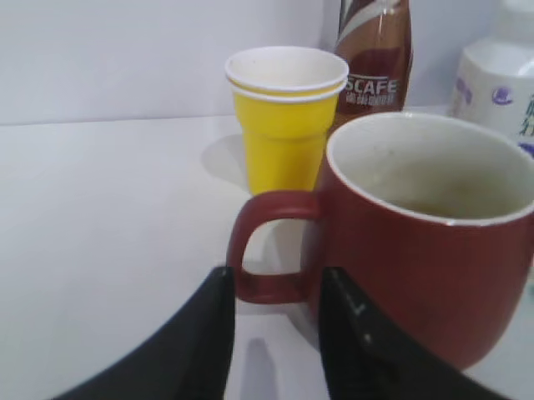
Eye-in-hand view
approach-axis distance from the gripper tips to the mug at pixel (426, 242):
14 mm
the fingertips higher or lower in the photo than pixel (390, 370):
higher
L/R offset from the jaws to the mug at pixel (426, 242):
right 46 mm
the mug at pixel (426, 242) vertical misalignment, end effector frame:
up 14 mm
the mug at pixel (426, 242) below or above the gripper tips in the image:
above
